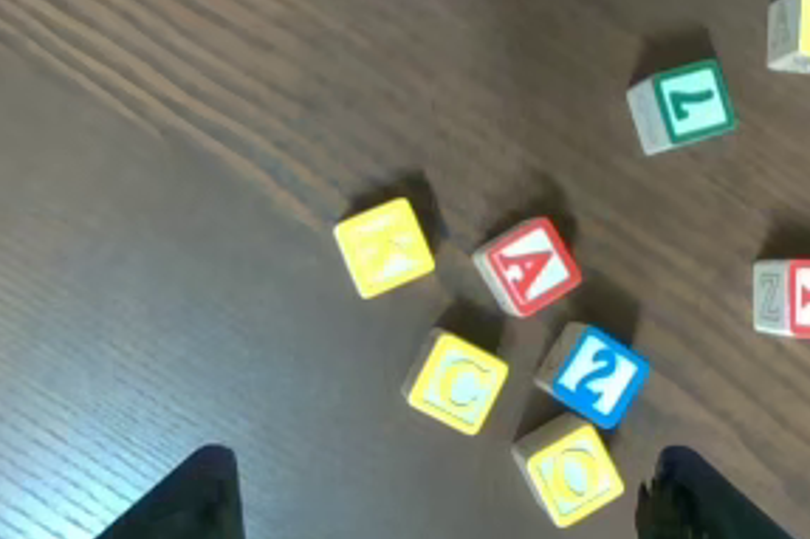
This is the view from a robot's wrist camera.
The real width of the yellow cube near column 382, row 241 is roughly 30 mm.
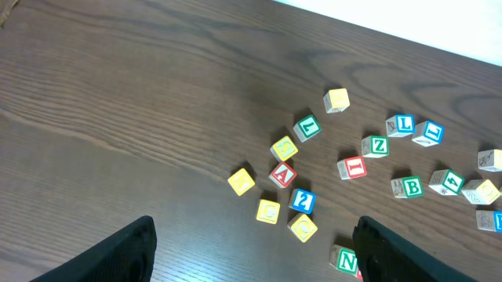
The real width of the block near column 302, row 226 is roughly 36 mm.
